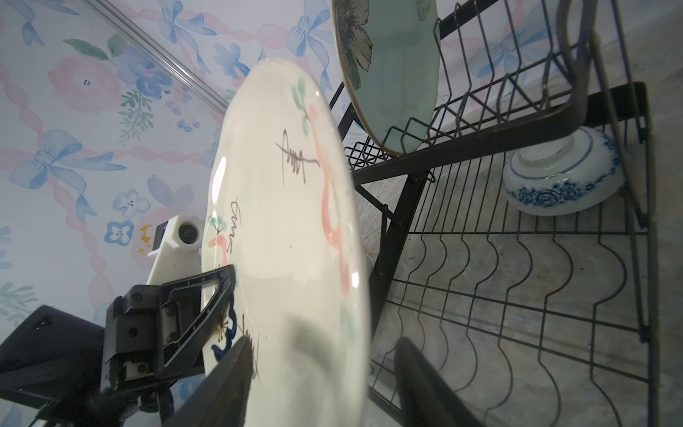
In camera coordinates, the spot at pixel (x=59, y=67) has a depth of 58.7 cm.
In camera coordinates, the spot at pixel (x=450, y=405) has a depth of 6.0 cm.
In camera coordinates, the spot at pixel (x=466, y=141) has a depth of 15.6 cm.
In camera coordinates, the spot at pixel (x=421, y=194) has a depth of 47.7 cm.
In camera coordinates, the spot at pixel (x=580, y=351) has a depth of 23.7 cm.
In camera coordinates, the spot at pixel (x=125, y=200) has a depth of 61.5 cm.
